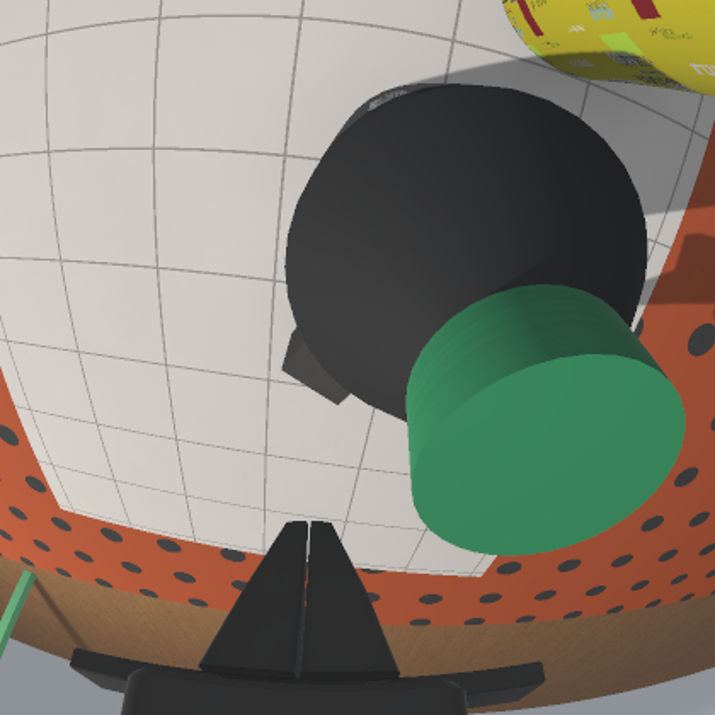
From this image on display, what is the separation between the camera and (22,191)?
0.540 feet

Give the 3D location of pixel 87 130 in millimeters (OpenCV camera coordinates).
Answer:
(-111, -97, 152)

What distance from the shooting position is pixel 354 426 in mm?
238

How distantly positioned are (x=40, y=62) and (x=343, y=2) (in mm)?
128

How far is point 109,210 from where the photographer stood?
0.173 meters

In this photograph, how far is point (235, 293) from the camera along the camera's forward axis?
19.6 cm

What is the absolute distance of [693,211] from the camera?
0.161 metres

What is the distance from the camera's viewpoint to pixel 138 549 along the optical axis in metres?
0.330

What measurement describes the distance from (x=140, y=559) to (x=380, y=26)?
41.2 centimetres

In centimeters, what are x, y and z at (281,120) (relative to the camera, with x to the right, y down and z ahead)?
(-2.7, -8.9, 15.4)

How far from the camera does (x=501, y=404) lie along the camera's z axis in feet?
0.121

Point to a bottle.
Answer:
(516, 366)

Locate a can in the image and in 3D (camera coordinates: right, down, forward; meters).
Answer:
[654,24], at (0.057, -0.065, 0.058)

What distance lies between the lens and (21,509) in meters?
0.318

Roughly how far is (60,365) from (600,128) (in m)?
0.291

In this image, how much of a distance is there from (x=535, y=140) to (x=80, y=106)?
0.181 metres
